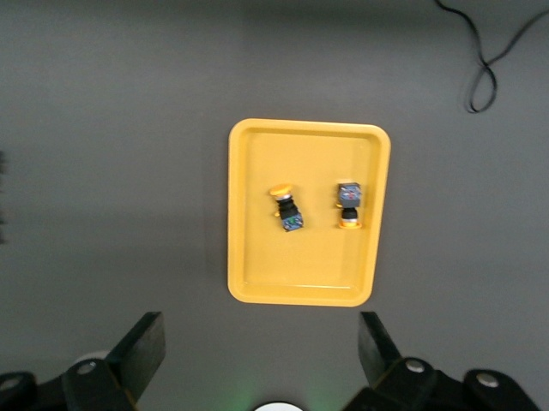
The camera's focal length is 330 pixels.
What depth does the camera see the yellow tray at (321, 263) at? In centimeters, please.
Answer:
I'd say 62.9 centimeters.
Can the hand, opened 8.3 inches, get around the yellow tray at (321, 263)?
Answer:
No
